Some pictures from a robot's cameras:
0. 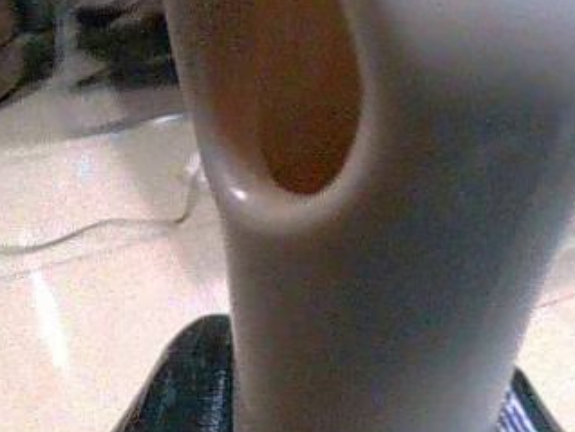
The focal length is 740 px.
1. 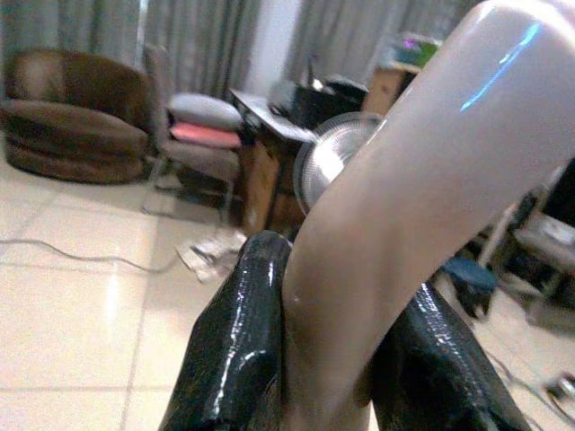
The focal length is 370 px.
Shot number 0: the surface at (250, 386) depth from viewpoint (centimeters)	5.6
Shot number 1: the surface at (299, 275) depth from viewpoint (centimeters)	6.2
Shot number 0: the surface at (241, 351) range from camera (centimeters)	5.6
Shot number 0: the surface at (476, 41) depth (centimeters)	5.1
